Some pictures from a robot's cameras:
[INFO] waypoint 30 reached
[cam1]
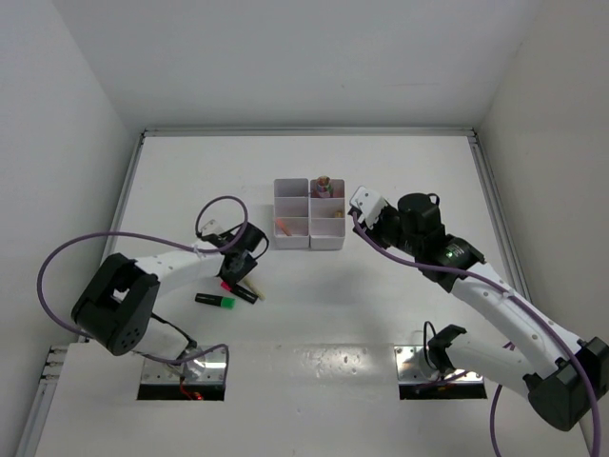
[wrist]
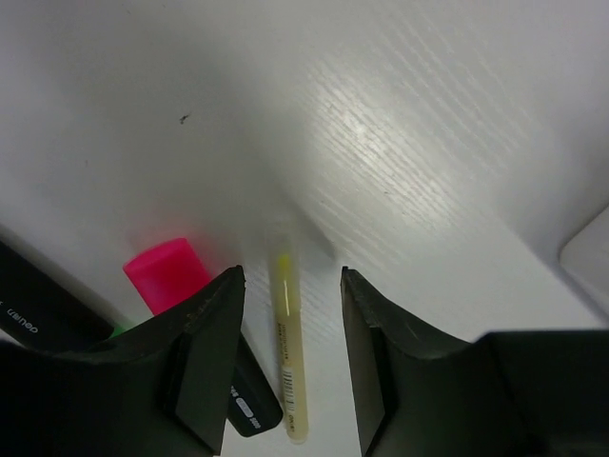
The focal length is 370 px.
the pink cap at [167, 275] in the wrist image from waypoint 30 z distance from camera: 13.5 centimetres
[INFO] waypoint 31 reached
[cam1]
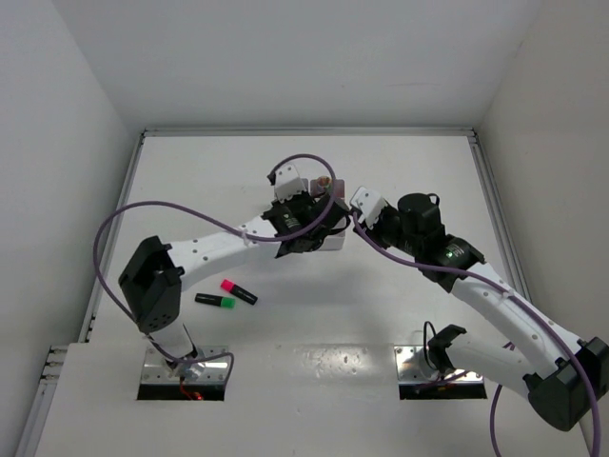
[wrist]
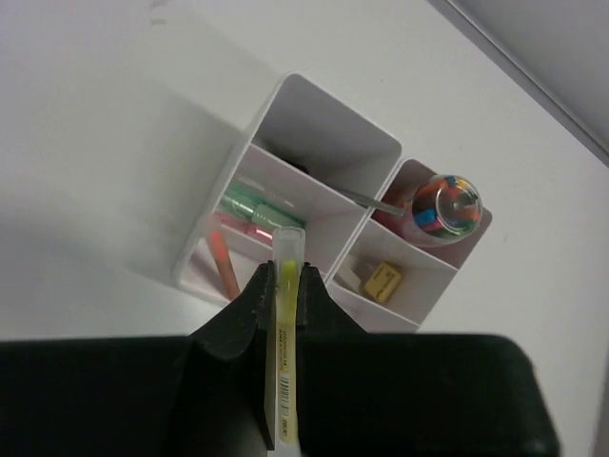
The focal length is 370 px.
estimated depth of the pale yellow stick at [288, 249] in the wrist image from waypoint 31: 15.0 centimetres
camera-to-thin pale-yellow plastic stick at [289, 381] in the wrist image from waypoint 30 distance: 17.5 centimetres
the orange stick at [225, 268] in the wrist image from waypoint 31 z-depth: 26.8 centimetres
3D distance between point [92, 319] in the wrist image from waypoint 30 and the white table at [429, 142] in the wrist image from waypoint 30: 14.8 centimetres
